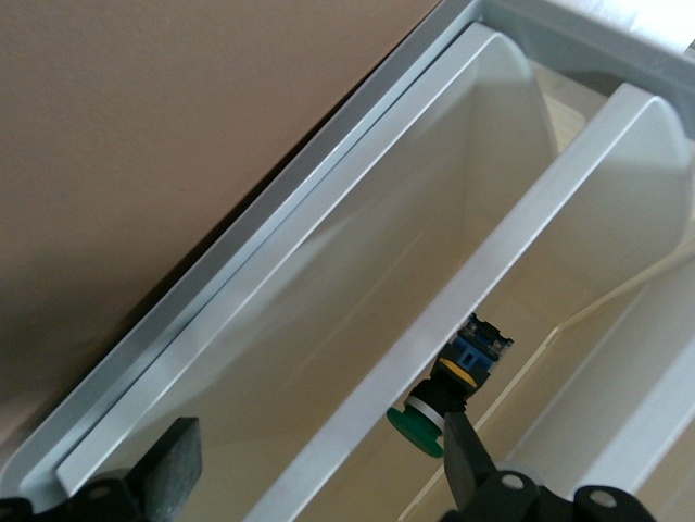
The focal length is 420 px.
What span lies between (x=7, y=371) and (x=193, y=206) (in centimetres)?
8.1

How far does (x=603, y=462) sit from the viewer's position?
0.406ft

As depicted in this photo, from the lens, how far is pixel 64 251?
0.409 ft

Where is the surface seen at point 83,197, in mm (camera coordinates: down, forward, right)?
(-19, 118, -76)

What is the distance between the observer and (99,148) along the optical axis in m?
0.112

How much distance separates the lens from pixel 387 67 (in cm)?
17.1

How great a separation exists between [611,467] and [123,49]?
0.571 ft

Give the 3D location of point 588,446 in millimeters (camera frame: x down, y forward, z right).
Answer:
(61, 140, 80)

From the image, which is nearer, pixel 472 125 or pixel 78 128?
pixel 78 128

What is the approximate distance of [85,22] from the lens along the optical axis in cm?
9.2

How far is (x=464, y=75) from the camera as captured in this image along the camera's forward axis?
17.9 centimetres

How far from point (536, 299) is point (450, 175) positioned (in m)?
0.208

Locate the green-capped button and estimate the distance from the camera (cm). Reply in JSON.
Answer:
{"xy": [418, 426], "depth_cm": 22.8}

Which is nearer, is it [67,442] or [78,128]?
[78,128]

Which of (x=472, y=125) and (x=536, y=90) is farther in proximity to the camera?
(x=472, y=125)

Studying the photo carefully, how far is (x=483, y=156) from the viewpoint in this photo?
9.60 inches

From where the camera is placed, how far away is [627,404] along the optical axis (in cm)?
13.6
